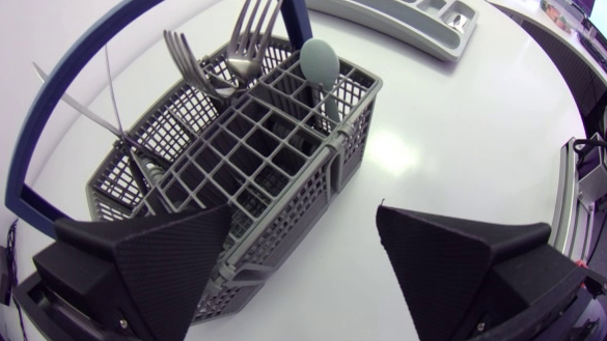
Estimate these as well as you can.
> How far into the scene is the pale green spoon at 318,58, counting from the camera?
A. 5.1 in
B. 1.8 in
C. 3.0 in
A.
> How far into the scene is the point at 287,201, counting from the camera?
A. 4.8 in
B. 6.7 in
A.
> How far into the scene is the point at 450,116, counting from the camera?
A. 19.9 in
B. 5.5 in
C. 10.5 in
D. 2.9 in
C.
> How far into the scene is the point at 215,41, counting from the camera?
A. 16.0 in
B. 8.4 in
A.
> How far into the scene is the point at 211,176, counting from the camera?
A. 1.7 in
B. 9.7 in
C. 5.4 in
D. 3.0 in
C.
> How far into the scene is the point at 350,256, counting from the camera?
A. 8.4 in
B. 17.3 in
A.
